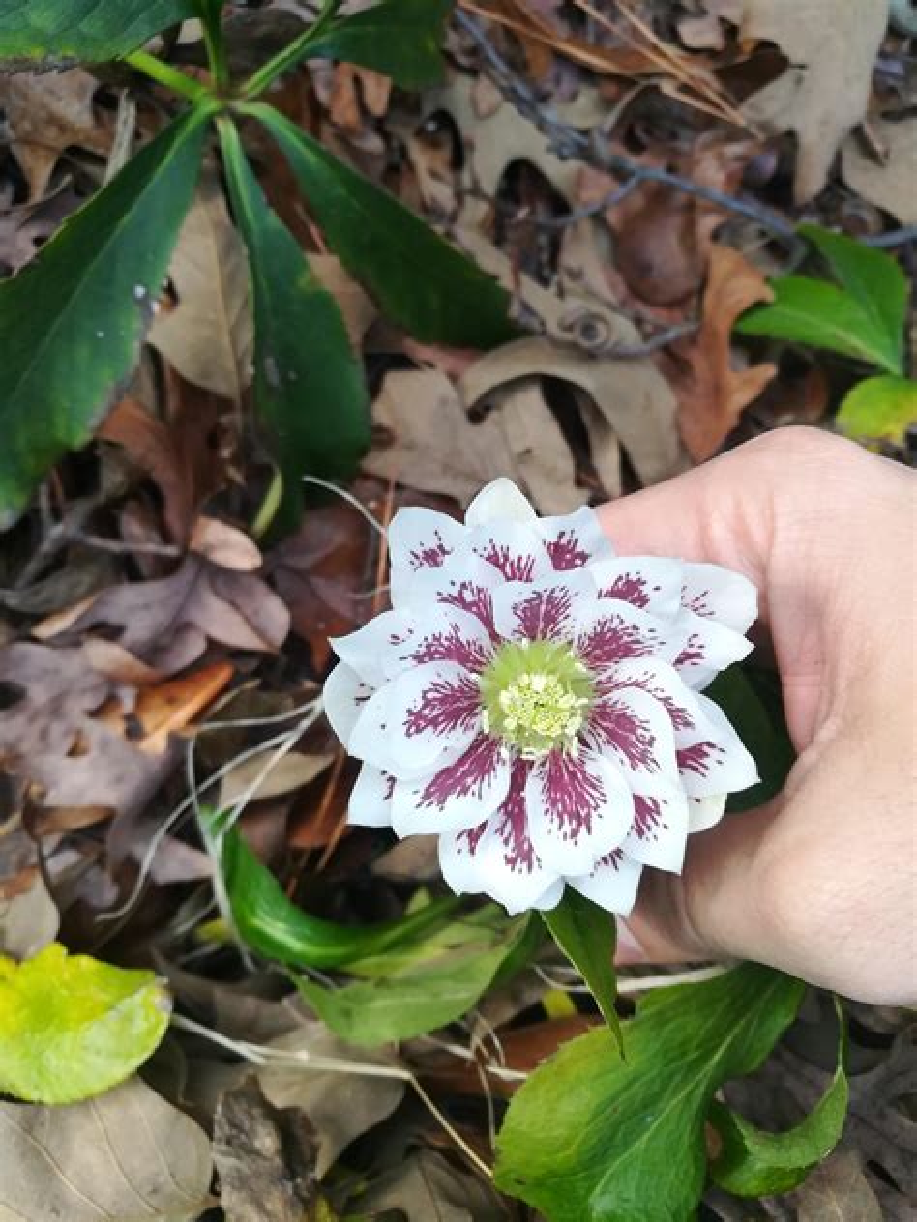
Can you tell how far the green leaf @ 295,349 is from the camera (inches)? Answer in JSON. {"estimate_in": 21.4}
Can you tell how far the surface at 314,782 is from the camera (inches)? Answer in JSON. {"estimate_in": 22.2}
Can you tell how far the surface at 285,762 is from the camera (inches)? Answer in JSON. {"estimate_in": 21.9}
